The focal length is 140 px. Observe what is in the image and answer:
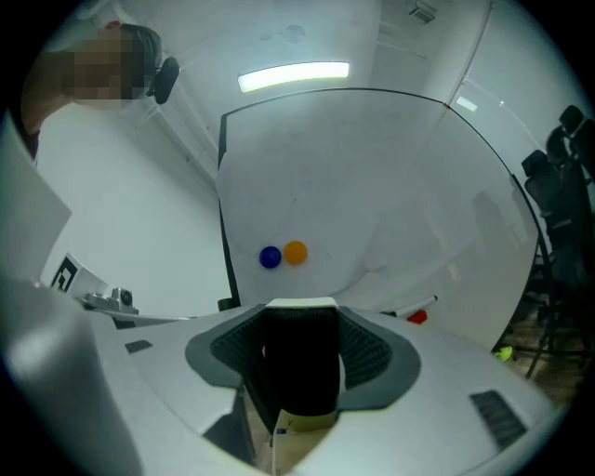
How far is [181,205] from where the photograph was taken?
5.422 ft

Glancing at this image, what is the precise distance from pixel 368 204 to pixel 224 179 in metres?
0.253

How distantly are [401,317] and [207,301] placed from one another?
2178mm

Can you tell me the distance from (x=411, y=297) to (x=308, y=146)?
313 mm

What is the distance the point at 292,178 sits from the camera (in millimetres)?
227

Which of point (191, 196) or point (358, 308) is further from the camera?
point (191, 196)

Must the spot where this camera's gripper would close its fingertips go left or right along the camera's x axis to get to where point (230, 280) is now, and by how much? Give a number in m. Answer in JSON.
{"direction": "left", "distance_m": 0.091}

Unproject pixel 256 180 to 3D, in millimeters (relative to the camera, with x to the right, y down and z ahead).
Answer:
(-76, -101, 231)

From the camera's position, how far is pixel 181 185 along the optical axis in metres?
1.704

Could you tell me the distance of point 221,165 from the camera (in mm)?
232

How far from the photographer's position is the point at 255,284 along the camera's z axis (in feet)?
0.581

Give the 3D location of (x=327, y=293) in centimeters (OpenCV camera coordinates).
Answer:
(3.5, 6.8, 16.7)

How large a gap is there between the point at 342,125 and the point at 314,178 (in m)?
0.193

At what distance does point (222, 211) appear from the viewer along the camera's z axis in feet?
0.713

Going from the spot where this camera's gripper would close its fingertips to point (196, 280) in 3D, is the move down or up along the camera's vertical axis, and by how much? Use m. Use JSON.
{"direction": "down", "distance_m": 0.502}

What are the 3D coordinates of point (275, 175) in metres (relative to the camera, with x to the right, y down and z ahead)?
(-0.041, -0.110, 0.232)

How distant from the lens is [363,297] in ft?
0.529

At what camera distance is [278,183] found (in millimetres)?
225

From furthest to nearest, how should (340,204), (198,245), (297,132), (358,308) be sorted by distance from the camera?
(198,245) > (297,132) > (340,204) > (358,308)

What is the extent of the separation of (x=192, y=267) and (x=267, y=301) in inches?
78.78

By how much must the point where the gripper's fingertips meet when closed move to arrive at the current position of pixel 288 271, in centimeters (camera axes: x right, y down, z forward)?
(-0.7, -0.9, 7.3)

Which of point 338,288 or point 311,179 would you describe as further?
point 311,179

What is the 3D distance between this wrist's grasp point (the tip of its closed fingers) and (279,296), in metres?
0.069

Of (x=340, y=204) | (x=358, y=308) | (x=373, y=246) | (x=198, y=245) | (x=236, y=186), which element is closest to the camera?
(x=358, y=308)

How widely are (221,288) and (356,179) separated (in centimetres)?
245.5

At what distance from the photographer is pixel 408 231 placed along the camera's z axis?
18.3cm

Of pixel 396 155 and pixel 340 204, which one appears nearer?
pixel 340 204
